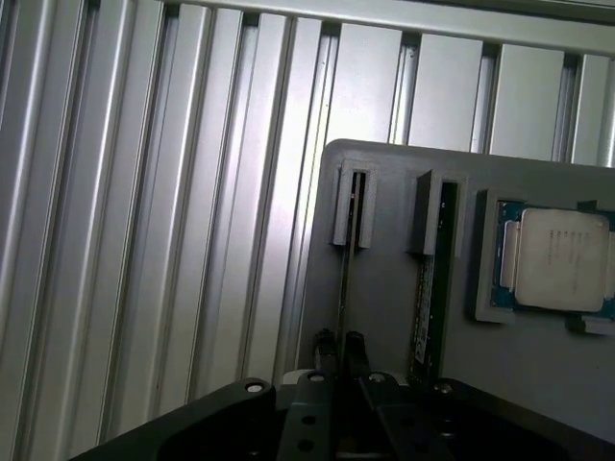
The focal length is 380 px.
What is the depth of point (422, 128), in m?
0.182
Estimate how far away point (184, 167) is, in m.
0.185
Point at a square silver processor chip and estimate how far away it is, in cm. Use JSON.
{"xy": [562, 245], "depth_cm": 15.8}
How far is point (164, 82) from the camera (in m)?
0.188
